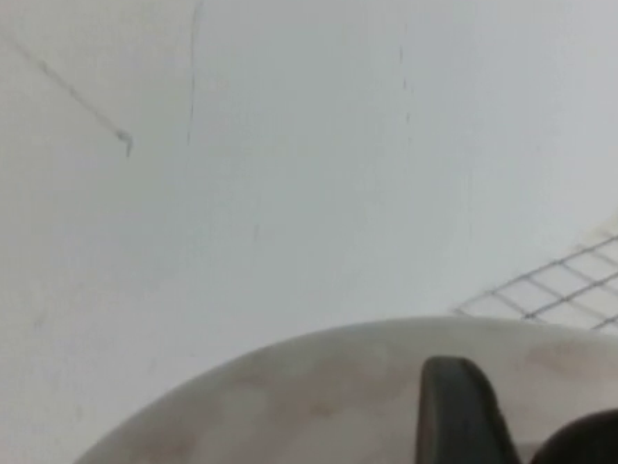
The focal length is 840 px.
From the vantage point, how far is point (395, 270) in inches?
23.25

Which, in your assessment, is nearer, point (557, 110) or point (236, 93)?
point (236, 93)

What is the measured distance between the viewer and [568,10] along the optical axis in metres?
0.616

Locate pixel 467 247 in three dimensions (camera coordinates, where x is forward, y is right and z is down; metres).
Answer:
(0.653, 0.121, 0.012)

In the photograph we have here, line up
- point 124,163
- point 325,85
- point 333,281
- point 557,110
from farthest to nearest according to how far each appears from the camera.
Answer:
point 557,110 > point 333,281 > point 325,85 > point 124,163

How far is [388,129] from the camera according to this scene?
0.521 m

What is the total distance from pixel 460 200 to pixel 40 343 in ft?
1.097

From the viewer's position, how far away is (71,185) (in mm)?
368

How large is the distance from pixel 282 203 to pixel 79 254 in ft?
0.434

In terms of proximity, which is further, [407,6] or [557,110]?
[557,110]

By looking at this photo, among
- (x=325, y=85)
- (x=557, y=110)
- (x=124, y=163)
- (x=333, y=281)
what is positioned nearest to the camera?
(x=124, y=163)

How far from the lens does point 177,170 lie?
410 millimetres

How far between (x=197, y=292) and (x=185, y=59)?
0.133 m

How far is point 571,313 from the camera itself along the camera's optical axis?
2.330ft

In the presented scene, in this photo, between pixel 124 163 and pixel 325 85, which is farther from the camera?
pixel 325 85

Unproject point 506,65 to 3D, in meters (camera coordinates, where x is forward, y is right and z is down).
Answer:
(0.589, 0.136, -0.115)

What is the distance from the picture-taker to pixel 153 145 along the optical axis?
1.290 feet

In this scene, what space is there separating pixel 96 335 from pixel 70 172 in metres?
0.092

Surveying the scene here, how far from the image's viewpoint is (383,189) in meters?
0.544

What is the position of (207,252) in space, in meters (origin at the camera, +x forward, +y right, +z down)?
(0.449, -0.055, 0.011)

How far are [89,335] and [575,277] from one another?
1.628 feet

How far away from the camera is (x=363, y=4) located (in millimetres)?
460

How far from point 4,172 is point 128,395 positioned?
15.8 cm
